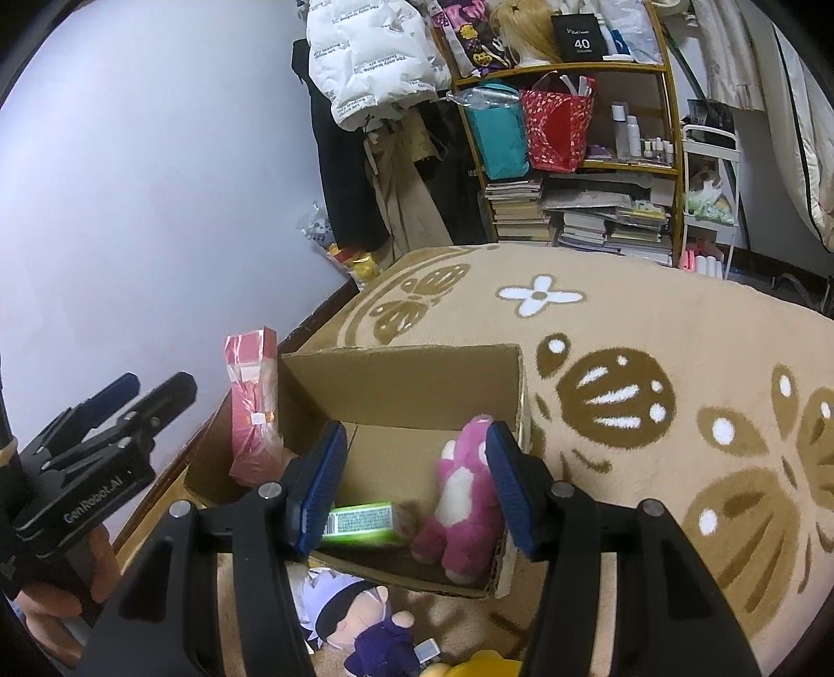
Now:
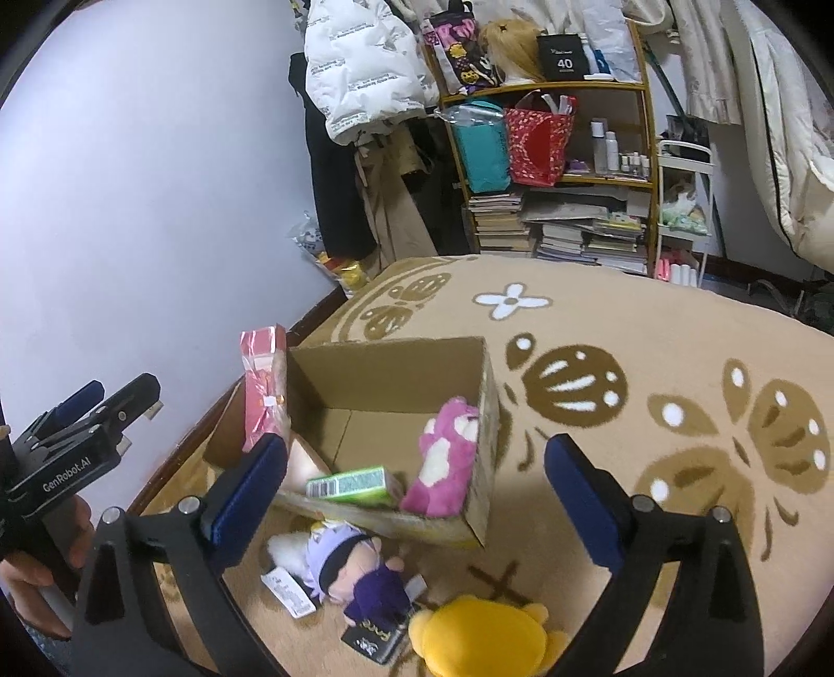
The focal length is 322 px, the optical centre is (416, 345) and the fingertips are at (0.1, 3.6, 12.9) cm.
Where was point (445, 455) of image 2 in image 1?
[468, 490]
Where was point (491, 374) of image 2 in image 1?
[525, 389]
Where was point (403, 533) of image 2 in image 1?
[414, 584]
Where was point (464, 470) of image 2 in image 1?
[490, 510]
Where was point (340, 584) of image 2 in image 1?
[339, 636]
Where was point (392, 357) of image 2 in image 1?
[403, 367]
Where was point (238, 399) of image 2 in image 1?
[223, 416]
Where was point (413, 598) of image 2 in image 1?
[423, 660]
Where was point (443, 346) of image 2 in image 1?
[467, 355]
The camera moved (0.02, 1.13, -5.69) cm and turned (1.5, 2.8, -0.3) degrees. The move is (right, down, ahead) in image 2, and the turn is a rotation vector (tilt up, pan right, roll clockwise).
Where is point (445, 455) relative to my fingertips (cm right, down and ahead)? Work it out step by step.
Same point in image 1: (468, 490)
Lens distortion: too large to triangulate
Depth ≈ 25.0 cm
Right of the camera ≈ 2.4 cm
Down from the camera ≈ 9.0 cm
Offset = (right, down, depth) - fingertips = (2.4, 9.0, 25.0) - (0.1, 3.6, 12.9) = (2.3, 5.4, 12.1) cm
Would closing now pinch that exact spot? no
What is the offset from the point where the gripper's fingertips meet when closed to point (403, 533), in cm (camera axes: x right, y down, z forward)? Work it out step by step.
Same point in image 1: (414, 584)
Lens distortion: too large to triangulate
Depth ≈ 21.4 cm
Right of the camera ≈ -1.0 cm
Down from the camera ≈ 14.2 cm
Offset = (right, down, depth) - fingertips = (-1.0, 14.2, 21.4) - (0.1, 3.6, 12.9) = (-1.1, 10.6, 8.5) cm
Would closing now pinch that exact spot? no
